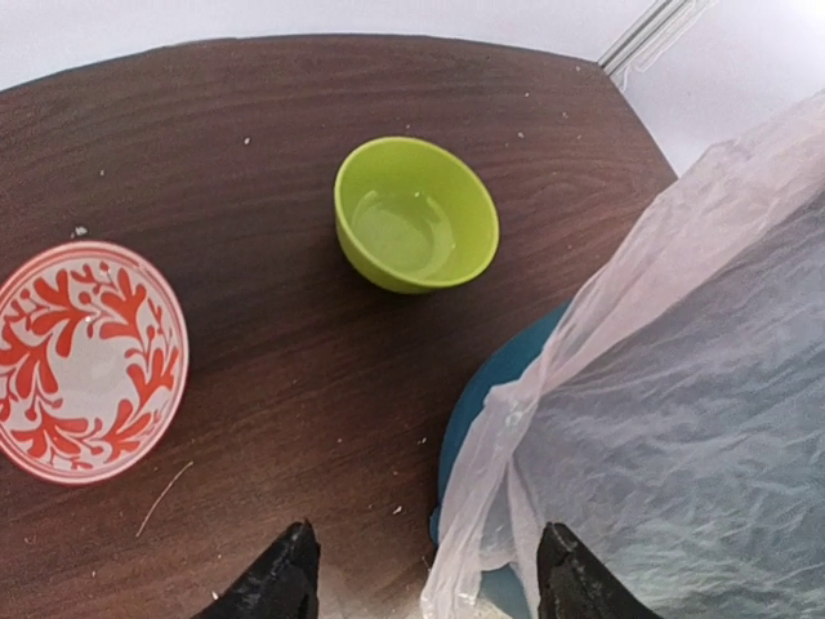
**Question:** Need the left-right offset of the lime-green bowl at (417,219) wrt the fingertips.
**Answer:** Left: 0.009 metres.

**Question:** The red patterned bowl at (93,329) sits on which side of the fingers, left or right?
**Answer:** Left.

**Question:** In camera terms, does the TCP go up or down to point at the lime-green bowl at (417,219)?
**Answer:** Up.

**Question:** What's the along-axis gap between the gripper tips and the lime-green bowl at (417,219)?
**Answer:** 0.254 metres.

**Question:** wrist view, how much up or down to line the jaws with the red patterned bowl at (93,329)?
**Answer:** Up: 0.004 metres.

